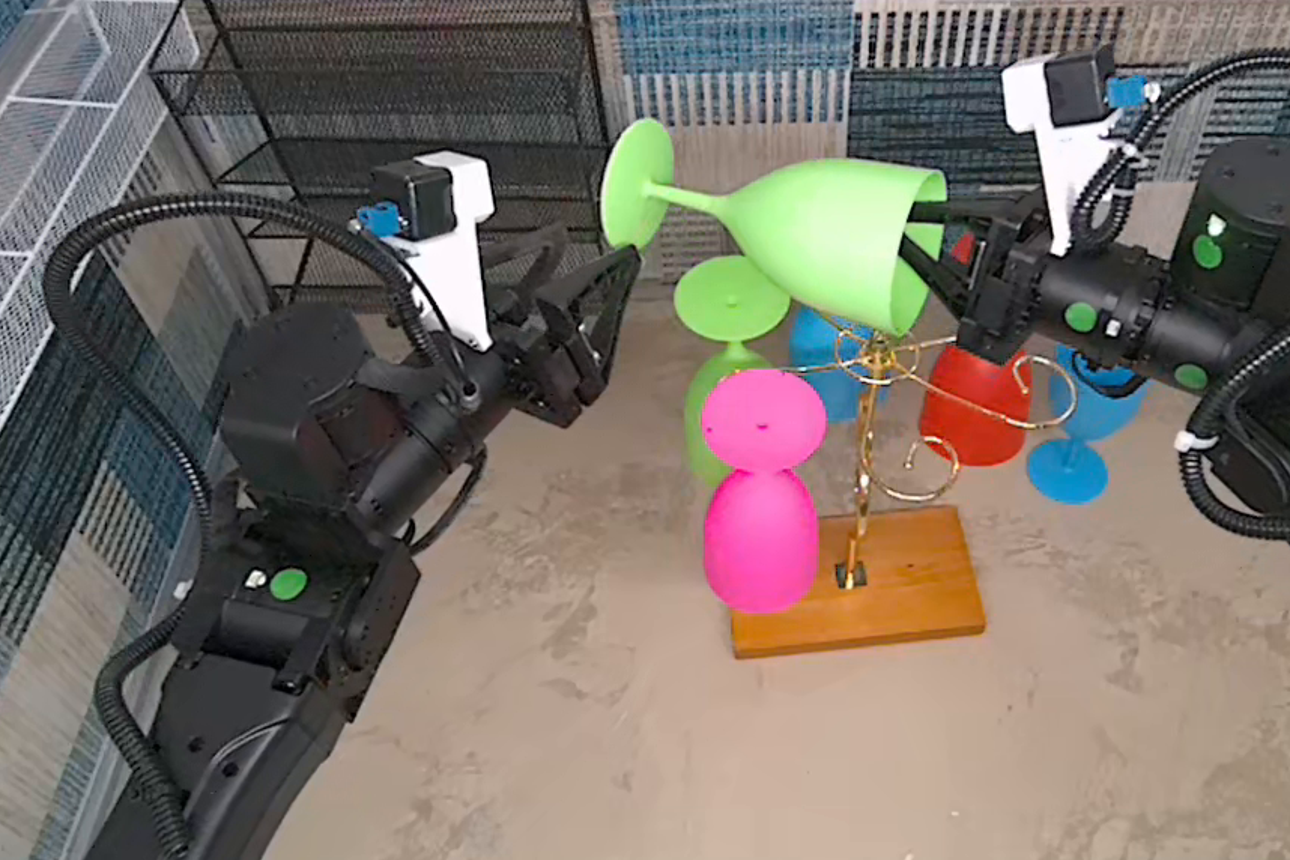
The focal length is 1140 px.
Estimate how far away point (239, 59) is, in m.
0.995
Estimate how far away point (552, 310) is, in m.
0.562
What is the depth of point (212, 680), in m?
0.472
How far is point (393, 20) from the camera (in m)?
1.009
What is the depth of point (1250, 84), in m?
1.095
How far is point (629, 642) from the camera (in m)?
0.967
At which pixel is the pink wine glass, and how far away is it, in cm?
(764, 423), 68.5 cm
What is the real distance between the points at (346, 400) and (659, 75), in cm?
67.2
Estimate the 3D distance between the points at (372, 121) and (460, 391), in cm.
64.5
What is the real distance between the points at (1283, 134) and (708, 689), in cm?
77.9
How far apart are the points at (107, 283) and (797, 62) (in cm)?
64.2
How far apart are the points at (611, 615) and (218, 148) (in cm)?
59.9
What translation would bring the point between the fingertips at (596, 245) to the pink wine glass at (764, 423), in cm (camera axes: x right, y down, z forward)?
9.5, 10.1, 4.3
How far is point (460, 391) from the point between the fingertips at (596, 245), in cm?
12.7
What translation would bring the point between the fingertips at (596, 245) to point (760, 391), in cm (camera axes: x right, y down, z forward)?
9.2, 8.2, 6.2
